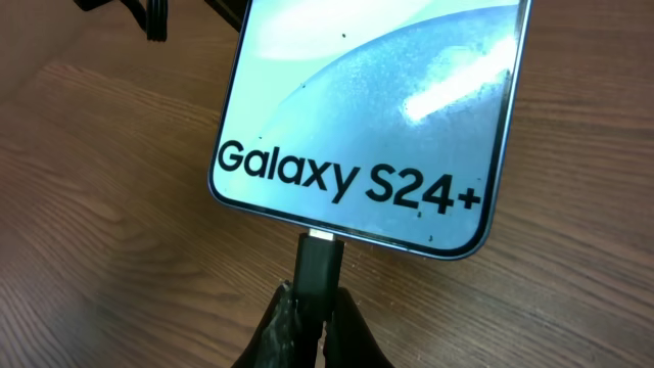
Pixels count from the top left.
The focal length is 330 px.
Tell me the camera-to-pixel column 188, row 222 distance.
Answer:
13.4 inches
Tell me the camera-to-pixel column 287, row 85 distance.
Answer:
3.5 inches
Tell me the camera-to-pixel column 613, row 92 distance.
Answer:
11.1 inches
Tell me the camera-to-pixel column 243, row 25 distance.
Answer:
3.8 inches
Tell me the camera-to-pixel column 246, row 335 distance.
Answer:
10.4 inches
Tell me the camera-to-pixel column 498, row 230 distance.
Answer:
9.9 inches
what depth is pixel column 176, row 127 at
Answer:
16.8 inches
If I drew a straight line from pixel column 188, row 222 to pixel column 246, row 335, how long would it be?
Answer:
5.4 inches
